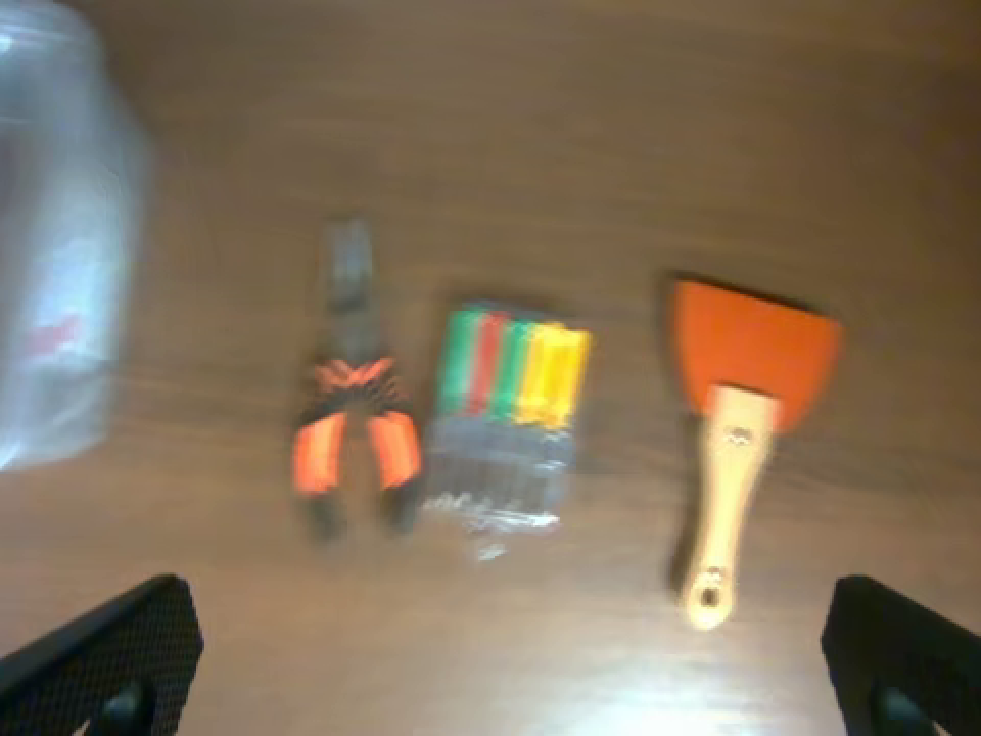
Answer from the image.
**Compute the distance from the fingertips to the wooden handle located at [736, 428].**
11.7 inches.

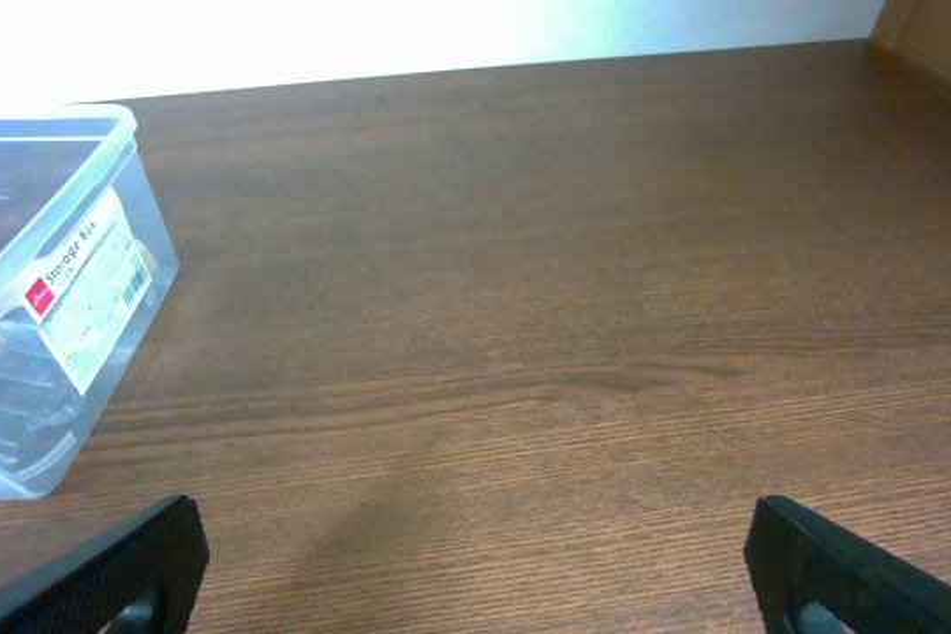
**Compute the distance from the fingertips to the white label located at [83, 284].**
9.1 inches.

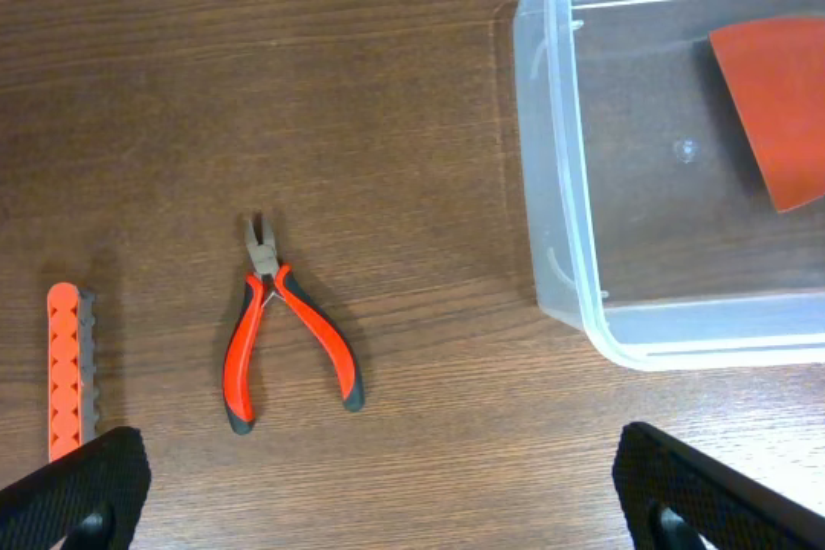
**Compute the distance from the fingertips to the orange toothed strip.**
8.5 inches.

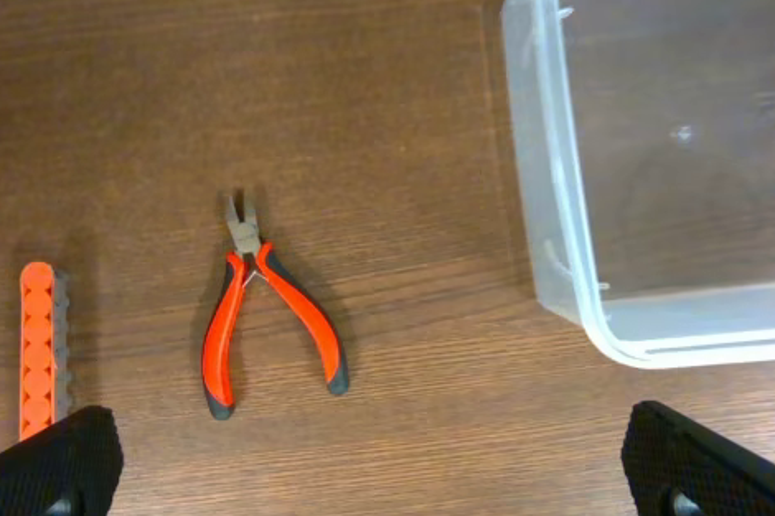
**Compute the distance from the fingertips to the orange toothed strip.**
8.8 inches.

